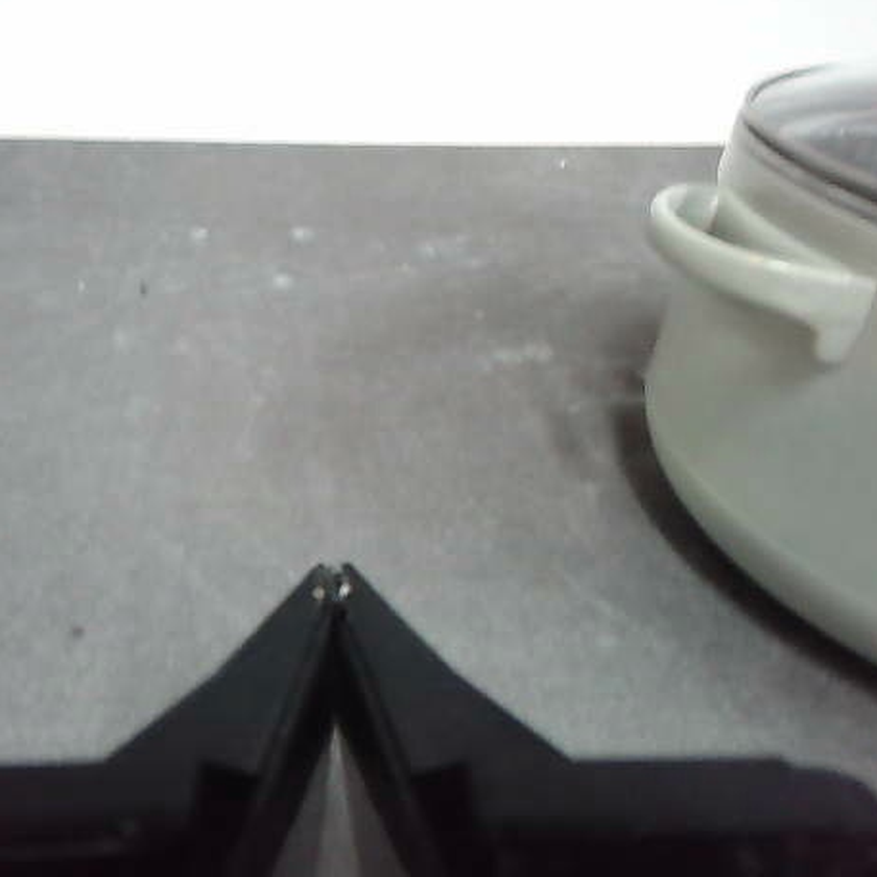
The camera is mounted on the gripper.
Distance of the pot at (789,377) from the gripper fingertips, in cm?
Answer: 17.4 centimeters
